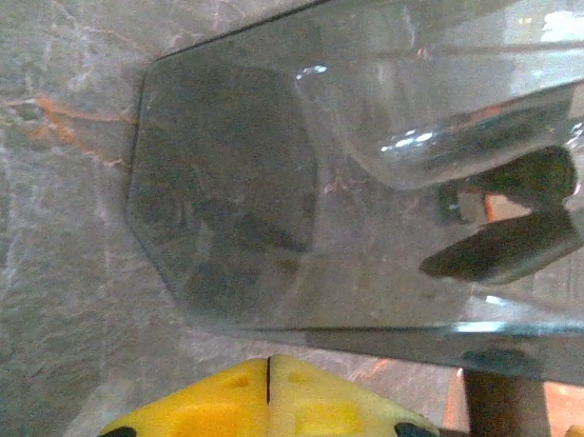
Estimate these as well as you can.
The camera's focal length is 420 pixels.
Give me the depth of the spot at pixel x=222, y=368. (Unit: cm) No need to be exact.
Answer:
approx. 12 cm
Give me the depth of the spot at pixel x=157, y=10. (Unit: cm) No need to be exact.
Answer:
approx. 10 cm
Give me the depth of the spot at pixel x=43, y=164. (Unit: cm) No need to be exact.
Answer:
approx. 8 cm
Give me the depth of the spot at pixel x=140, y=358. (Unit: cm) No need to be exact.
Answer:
approx. 10 cm
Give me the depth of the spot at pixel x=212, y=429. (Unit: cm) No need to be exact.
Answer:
approx. 7 cm
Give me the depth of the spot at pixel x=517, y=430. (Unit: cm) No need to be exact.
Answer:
approx. 10 cm
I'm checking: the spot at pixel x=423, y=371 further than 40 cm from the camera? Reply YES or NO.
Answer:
NO
